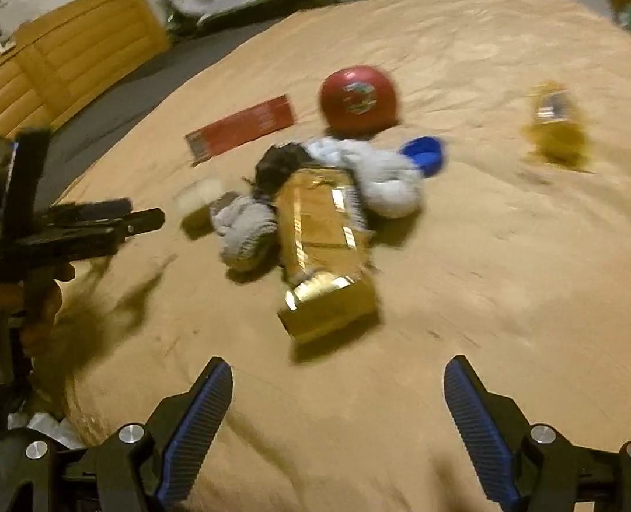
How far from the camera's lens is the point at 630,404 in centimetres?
11.9

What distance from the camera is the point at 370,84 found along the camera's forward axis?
0.304 metres

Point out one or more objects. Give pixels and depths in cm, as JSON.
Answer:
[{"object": "gold foil bag", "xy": [324, 249], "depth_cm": 19.5}]

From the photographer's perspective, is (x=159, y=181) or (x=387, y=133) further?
(x=159, y=181)

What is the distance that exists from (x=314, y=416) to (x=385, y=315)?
7.1 centimetres

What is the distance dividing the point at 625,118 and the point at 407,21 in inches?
23.96

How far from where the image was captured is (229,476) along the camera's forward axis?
16.4cm

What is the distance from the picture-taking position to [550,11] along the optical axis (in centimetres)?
59.6

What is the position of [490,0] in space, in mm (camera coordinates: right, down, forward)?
(490, -751, 748)

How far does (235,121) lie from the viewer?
0.388m

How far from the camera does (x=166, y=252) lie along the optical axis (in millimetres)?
312

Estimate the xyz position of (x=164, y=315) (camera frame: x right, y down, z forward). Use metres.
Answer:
(-0.118, 0.046, 0.258)

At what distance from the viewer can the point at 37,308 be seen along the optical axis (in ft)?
0.762

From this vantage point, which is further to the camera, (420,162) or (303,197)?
(420,162)

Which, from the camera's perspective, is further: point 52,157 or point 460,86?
point 52,157

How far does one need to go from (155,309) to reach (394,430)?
0.203 meters

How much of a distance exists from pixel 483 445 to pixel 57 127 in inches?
66.66

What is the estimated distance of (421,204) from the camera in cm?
25.4
